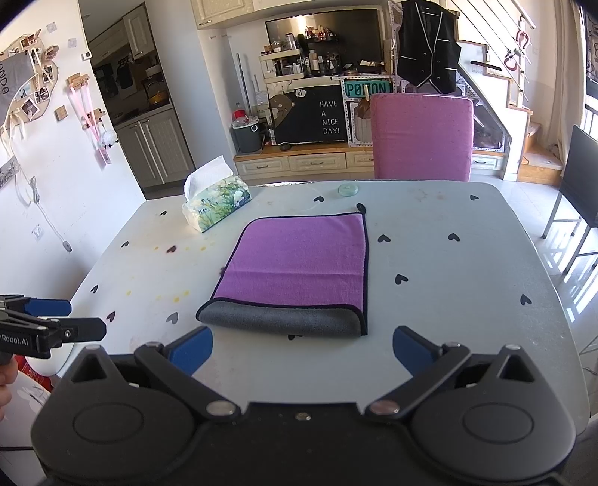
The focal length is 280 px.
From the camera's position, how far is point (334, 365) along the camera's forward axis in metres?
0.39

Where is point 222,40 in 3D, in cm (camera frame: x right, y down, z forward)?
(-72.8, -192.0, 179.4)

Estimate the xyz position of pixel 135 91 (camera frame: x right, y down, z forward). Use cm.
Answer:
(-188.9, -186.9, 223.5)

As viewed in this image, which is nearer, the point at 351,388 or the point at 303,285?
the point at 351,388

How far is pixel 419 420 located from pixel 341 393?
13.50 inches

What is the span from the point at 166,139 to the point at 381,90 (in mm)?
1959

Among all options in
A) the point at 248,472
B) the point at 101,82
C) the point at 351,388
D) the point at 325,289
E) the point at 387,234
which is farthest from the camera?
the point at 101,82

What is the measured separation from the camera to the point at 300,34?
1.65 metres

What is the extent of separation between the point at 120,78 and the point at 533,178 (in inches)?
173.35

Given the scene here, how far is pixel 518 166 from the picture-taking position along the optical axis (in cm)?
181.7

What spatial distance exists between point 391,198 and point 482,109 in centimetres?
178.4

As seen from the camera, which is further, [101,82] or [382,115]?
[101,82]

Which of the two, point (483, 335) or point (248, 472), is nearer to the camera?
point (248, 472)

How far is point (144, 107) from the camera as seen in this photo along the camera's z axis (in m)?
2.21

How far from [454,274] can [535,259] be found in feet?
0.71

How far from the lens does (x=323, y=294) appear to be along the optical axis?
48.5cm

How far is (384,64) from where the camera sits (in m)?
1.80

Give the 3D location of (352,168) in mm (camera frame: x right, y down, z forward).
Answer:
(390, -750, 2200)

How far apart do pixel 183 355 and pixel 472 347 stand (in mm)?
417

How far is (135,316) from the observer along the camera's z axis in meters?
0.51

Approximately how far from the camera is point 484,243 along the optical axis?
1.661ft

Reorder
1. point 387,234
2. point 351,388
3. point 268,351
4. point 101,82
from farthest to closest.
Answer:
1. point 101,82
2. point 387,234
3. point 268,351
4. point 351,388

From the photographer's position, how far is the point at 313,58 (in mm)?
1701
